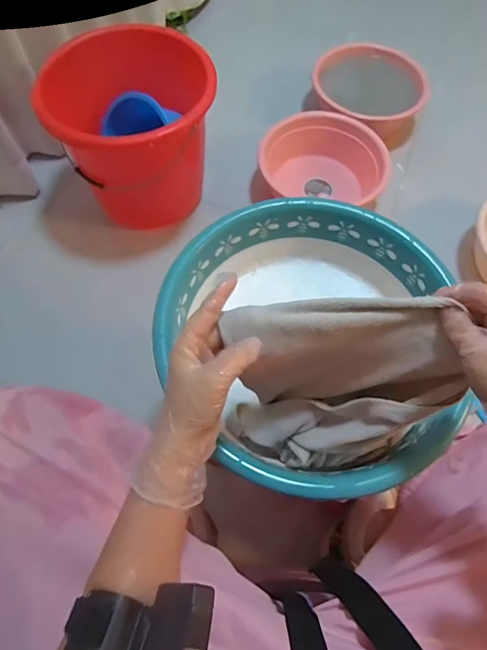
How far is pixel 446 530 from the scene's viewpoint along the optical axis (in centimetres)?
43.0

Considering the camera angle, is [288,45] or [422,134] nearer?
[288,45]

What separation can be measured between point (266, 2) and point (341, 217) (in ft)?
5.14

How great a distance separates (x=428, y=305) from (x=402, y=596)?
0.28 meters

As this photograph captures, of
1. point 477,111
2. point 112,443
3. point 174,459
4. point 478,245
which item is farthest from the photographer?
point 477,111

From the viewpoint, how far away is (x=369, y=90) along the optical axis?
1.14 m

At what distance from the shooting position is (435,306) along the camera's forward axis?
0.34m

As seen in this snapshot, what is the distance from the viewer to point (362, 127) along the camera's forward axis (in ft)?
3.32

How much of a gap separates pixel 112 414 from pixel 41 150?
2.931 feet

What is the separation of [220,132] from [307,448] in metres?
1.80

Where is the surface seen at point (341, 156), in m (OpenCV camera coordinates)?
(0.242, -0.418, 1.043)

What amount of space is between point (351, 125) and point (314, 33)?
3.524 ft

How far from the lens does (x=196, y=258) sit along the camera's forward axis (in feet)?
1.77

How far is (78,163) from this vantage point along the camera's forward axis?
833 millimetres

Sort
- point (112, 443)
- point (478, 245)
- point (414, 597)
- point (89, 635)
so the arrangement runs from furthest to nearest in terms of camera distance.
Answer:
point (478, 245)
point (112, 443)
point (414, 597)
point (89, 635)

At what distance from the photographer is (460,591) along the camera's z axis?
393 mm

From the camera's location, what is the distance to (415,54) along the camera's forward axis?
6.173ft

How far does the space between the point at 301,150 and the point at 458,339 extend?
84.7 cm

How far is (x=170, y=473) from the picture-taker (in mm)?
314

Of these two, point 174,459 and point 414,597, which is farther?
point 414,597

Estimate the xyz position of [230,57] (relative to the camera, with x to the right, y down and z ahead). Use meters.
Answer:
(-0.053, -1.111, 1.748)

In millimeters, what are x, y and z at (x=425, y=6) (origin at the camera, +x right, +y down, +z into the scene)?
(766, -1339, 1768)

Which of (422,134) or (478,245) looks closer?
(478,245)
